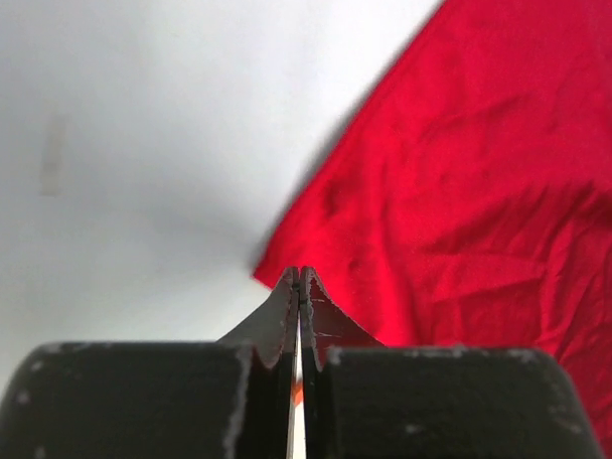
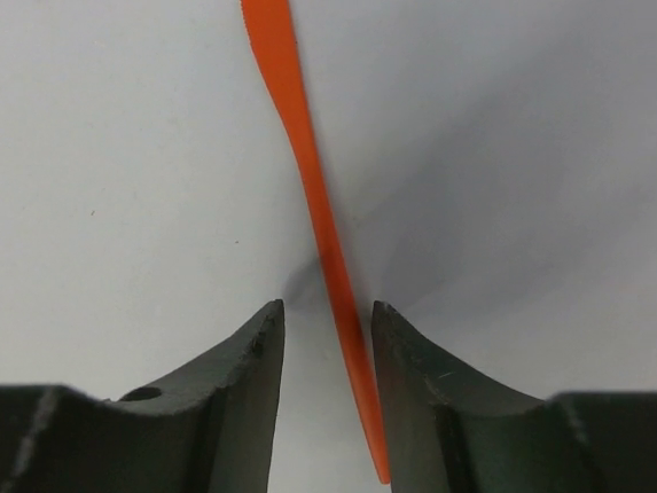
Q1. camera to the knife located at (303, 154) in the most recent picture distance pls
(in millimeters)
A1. 155 mm

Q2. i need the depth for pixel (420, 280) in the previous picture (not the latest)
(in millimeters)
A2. 209 mm

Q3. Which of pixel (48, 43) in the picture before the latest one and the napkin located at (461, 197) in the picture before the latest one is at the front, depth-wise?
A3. pixel (48, 43) in the picture before the latest one

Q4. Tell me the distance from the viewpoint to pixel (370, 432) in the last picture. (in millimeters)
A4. 170 mm

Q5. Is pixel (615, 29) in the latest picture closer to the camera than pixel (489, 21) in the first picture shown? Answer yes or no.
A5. yes

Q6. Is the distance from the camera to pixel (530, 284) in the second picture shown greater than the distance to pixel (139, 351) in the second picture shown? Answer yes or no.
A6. no

